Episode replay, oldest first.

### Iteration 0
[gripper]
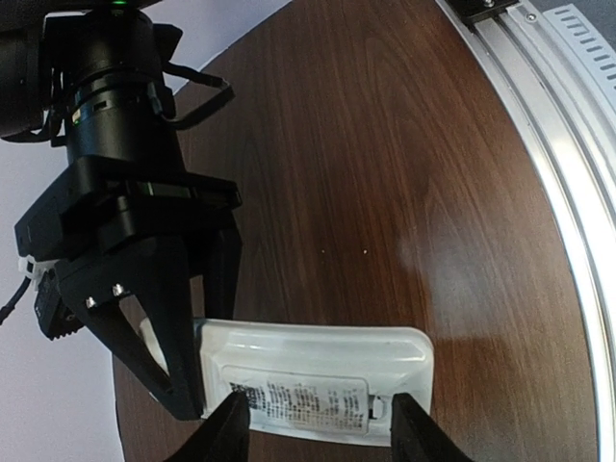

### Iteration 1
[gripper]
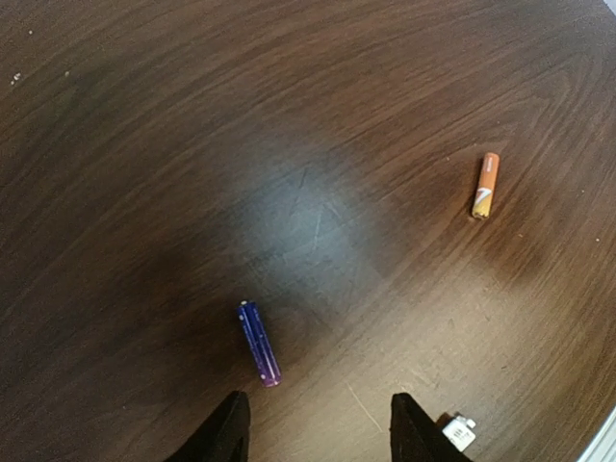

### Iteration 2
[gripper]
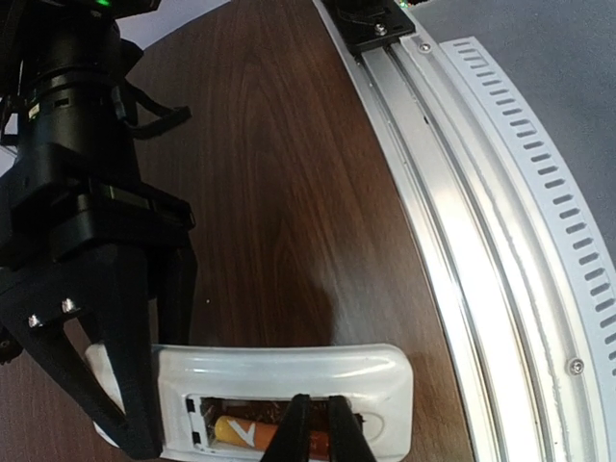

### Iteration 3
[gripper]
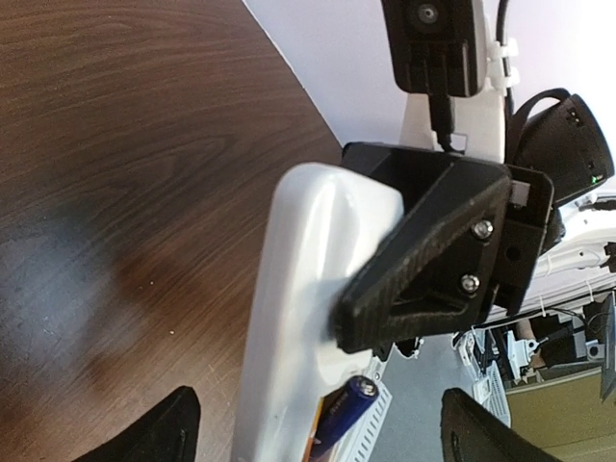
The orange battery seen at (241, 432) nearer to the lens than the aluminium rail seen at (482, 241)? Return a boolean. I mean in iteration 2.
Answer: true
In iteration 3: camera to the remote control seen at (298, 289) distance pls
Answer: The camera's distance to the remote control seen at (298, 289) comes out to 2.7 inches.
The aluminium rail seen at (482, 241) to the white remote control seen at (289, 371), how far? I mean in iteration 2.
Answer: Taking depth into account, the aluminium rail seen at (482, 241) and the white remote control seen at (289, 371) are 6.0 inches apart.
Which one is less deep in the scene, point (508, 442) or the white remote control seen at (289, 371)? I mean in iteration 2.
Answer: From the camera's viewpoint, the closer of point (508, 442) and the white remote control seen at (289, 371) is the white remote control seen at (289, 371).
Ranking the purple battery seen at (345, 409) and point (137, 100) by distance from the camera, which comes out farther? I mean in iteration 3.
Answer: From the camera's viewpoint, the farther of the purple battery seen at (345, 409) and point (137, 100) is point (137, 100).
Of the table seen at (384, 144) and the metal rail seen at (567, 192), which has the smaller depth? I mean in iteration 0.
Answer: Looking at the table seen at (384, 144) and the metal rail seen at (567, 192), the camera sits closer to the metal rail.
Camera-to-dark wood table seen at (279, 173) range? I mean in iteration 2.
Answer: The dark wood table seen at (279, 173) appears at a camera distance of 9.8 inches.
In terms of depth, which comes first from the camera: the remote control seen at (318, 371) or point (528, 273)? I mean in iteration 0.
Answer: Between the remote control seen at (318, 371) and point (528, 273), the one closer to the camera is the remote control seen at (318, 371).
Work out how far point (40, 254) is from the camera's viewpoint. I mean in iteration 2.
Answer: Point (40, 254) has a depth from the camera of 3.1 inches.
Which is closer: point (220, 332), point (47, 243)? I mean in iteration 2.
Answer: Comparing how far point (220, 332) and point (47, 243) are from the camera, the nearer is point (47, 243).
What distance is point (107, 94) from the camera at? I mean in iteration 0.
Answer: Point (107, 94) is at a depth of 4.3 inches.
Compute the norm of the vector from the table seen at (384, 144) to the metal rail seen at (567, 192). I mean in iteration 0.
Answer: The direct distance between the table seen at (384, 144) and the metal rail seen at (567, 192) works out to 6.5 inches.
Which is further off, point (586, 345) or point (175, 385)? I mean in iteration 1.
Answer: Comparing point (586, 345) with point (175, 385), the object at greater depth is point (586, 345).
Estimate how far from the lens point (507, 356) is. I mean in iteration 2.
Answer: Along the camera's viewing axis, point (507, 356) is 6.4 inches out.
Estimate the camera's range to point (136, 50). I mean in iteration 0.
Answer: Point (136, 50) lies at roughly 4.6 inches from the camera.
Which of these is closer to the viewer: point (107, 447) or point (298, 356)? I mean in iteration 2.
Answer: In the depth comparison of point (107, 447) and point (298, 356), the closer one is point (298, 356).
